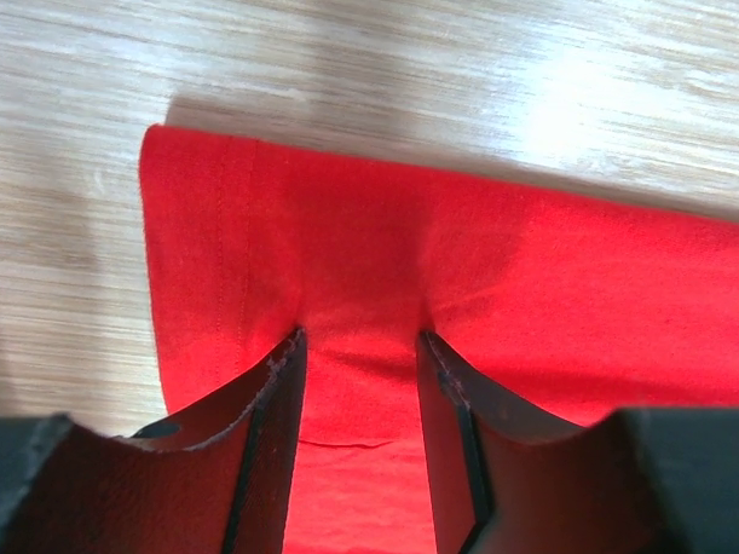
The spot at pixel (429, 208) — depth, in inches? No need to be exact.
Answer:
5 in
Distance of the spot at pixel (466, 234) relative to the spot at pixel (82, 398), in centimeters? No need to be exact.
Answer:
15 cm
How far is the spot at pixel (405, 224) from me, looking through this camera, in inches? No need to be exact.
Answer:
5 in
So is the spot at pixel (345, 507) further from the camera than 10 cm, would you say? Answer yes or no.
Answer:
yes
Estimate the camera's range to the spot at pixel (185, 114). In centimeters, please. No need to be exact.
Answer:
11 cm
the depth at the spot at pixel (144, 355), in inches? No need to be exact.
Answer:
6 in
